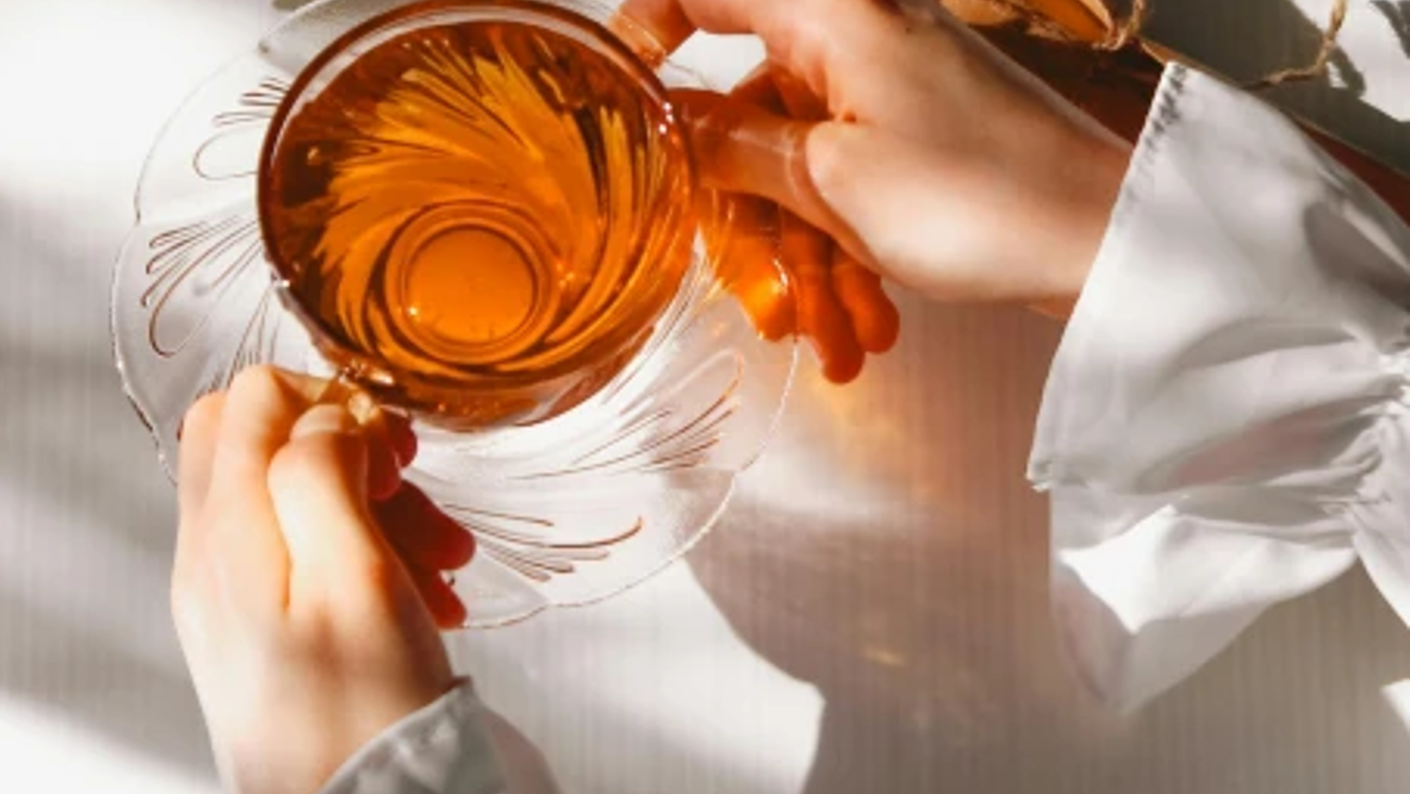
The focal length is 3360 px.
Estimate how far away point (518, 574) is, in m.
0.699
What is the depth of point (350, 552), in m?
0.619
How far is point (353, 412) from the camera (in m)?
0.644
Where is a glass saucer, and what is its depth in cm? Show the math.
Position in the image: (487, 481)
Endpoints: (144, 169), (717, 512)
Span in the image = sqrt((717 - 144)^2 + (512 - 169)^2) = 668 px
Real span ≈ 13.9 cm
Depth = focal length * real span / span in the image = 3360 * 13.9 / 668 = 69.9 cm
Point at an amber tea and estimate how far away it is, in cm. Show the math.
Position in the image: (480, 207)
Endpoints: (278, 113), (673, 297)
Span in the image = sqrt((673 - 278)^2 + (297 - 113)^2) = 436 px
Real span ≈ 8.7 cm
Depth = focal length * real span / span in the image = 3360 * 8.7 / 436 = 67.0 cm
